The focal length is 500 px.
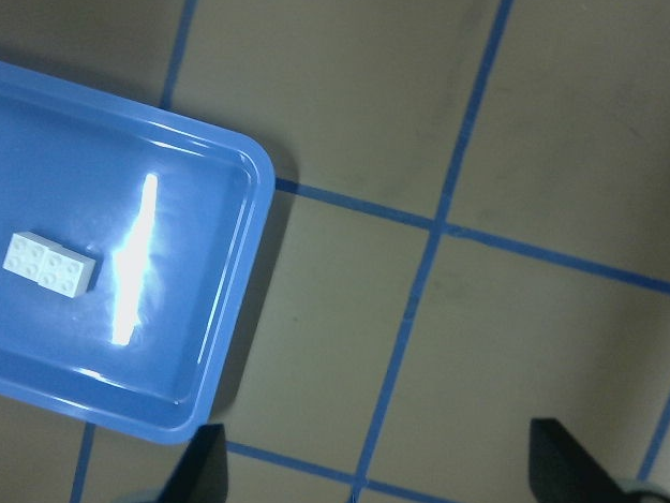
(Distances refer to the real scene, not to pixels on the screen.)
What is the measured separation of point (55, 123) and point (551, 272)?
430mm

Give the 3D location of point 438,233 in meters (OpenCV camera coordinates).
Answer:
(0.086, -0.015, 0.411)

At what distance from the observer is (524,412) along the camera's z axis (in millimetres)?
428

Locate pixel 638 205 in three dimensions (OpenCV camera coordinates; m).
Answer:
(0.245, -0.037, 0.400)

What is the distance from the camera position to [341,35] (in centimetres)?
39.5

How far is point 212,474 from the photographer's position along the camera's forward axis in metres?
0.13

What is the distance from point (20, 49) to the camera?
1.347ft

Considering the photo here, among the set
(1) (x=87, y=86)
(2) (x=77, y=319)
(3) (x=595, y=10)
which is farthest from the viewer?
(2) (x=77, y=319)

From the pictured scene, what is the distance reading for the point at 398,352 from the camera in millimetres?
426

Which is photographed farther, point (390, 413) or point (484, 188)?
point (390, 413)

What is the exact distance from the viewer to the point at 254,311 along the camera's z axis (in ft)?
1.41

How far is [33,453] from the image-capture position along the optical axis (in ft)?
1.50

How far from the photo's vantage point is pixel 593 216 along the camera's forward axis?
1.321 feet

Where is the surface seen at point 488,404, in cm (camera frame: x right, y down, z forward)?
(13.2, 13.2, 42.9)

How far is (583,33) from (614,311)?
22.4 cm

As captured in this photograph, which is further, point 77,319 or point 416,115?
point 77,319

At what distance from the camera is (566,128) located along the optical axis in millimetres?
395

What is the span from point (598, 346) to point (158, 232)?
0.38m

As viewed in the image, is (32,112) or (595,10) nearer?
(595,10)

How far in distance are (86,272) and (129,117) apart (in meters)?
0.14

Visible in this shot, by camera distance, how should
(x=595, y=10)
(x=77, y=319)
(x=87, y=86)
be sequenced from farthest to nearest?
(x=77, y=319)
(x=87, y=86)
(x=595, y=10)

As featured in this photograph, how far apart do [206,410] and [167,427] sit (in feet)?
0.12

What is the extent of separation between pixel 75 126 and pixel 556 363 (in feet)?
1.48
